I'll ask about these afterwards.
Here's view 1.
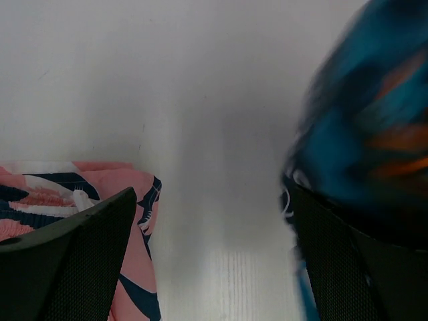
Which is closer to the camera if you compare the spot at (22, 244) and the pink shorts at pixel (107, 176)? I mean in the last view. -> The spot at (22, 244).
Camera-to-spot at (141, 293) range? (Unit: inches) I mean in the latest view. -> 8.2 inches.
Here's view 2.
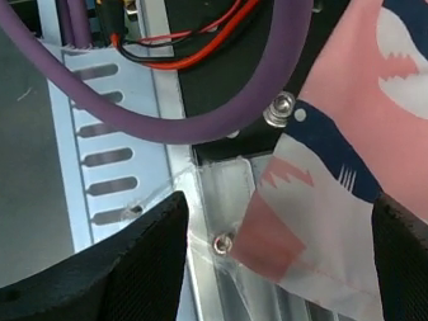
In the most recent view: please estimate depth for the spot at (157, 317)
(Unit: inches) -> 4.8 inches.
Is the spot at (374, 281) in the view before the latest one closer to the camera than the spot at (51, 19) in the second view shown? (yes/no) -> Yes.
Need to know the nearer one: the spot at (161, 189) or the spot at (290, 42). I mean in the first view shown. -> The spot at (161, 189).
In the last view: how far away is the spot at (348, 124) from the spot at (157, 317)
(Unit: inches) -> 4.2 inches.
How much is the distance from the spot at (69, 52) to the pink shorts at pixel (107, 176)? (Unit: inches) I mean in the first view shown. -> 6.5 inches.
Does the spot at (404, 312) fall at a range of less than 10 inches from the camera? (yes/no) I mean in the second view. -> Yes.
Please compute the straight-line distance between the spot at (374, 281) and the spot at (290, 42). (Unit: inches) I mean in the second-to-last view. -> 16.3 inches.
